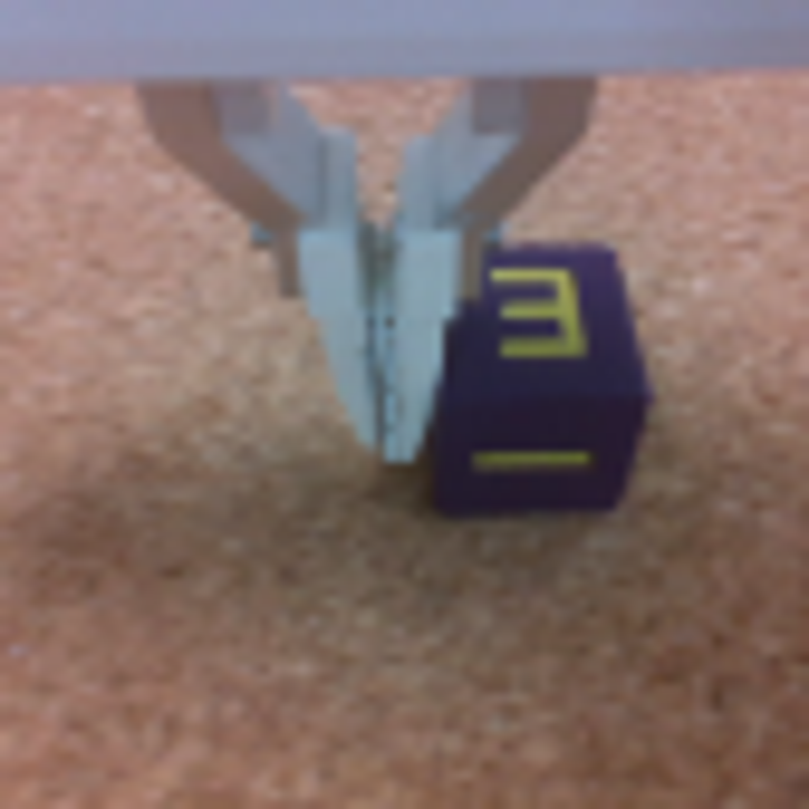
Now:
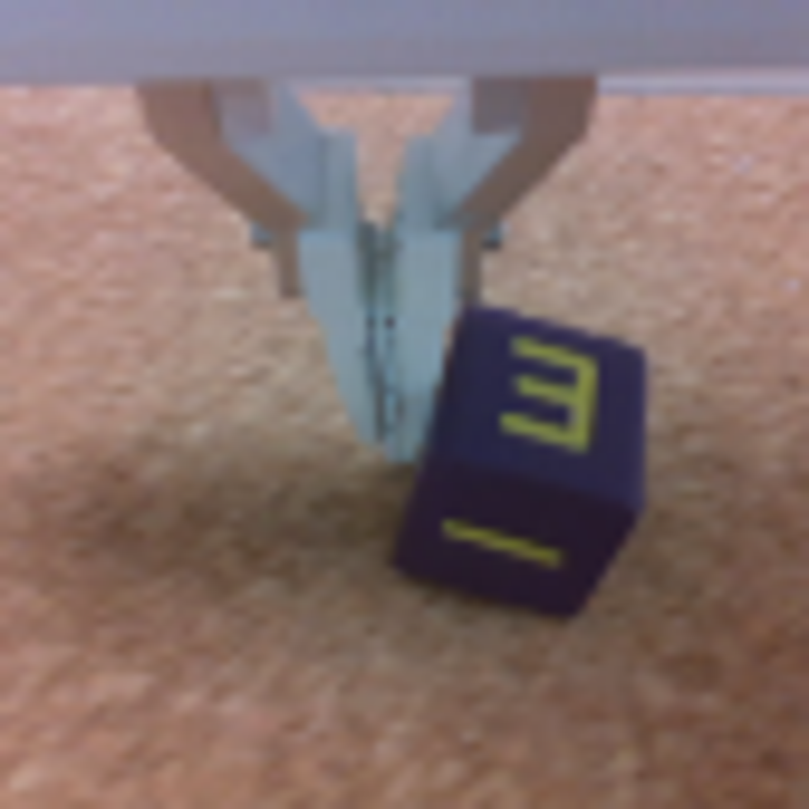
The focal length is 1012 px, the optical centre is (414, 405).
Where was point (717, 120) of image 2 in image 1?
out of view
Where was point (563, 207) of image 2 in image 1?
out of view
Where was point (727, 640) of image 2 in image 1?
out of view
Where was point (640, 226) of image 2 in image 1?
out of view
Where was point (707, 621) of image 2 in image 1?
out of view
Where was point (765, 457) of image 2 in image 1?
out of view
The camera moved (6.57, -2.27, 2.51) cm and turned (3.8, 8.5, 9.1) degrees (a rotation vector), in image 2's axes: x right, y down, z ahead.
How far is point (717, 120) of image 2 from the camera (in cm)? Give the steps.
In image 1: out of view, so can't triangulate
Estimated depth ≈ 28.6 cm
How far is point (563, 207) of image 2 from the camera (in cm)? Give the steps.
In image 1: out of view, so can't triangulate
Estimated depth ≈ 25.8 cm
